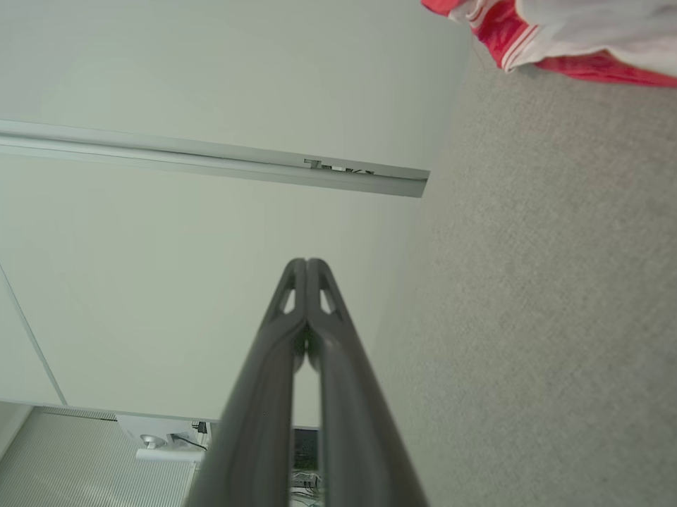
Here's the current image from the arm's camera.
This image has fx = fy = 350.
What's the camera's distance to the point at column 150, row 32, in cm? About 53.1 cm from the camera.
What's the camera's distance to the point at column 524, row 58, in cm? About 19.2 cm from the camera.
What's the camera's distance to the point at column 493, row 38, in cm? About 23.6 cm from the camera.
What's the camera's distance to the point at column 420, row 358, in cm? About 34.8 cm from the camera.
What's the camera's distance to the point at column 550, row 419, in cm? About 18.4 cm from the camera.
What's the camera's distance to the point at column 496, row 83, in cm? About 27.1 cm from the camera.
